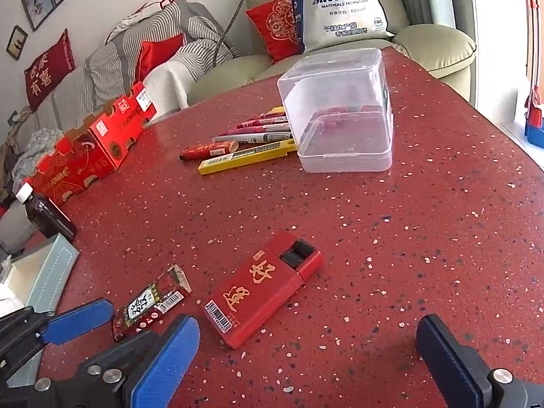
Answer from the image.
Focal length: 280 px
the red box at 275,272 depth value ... 0.145 m
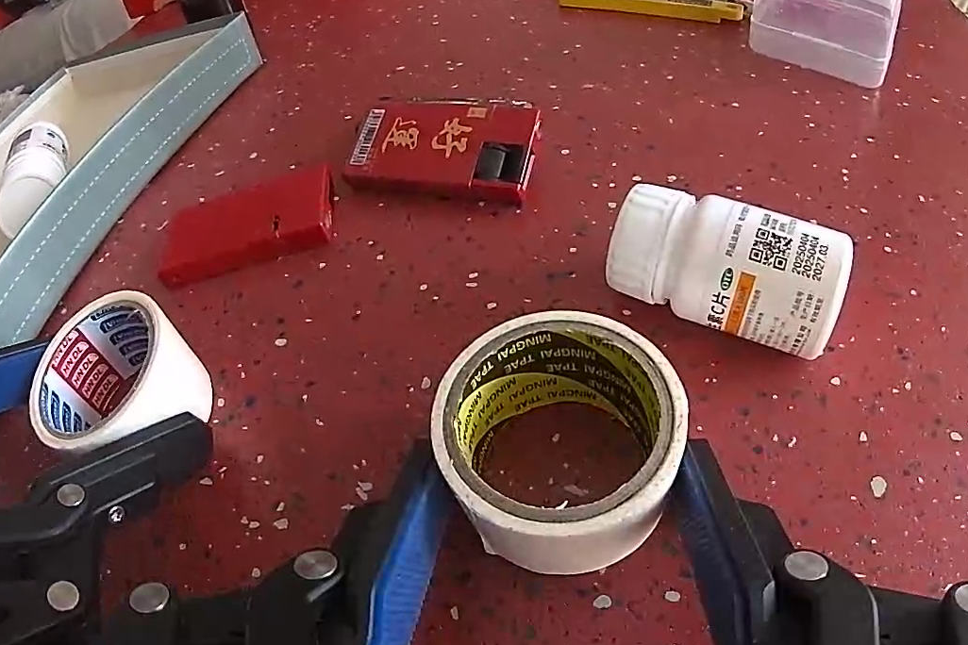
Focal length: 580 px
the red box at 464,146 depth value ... 0.186 m
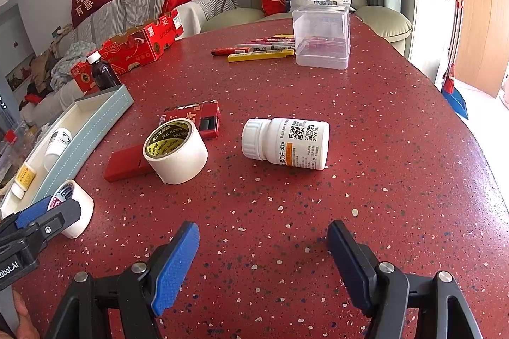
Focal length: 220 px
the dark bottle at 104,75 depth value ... 0.285 m
